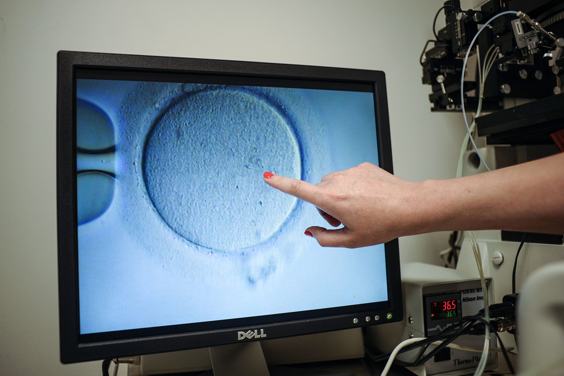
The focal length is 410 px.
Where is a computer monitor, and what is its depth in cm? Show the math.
Location: (209, 203)
Edge pixels: (60, 215), (389, 169)
Size in the image = sqrt((389 - 60)^2 + (215 - 169)^2) = 332 px
Real size ≈ 37.0 cm
Distance from the camera = focal length * real size / size in the image = 410 * 37.0 / 332 = 45.7 cm
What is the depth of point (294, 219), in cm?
49.1
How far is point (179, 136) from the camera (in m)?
0.46
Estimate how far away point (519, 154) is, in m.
0.63
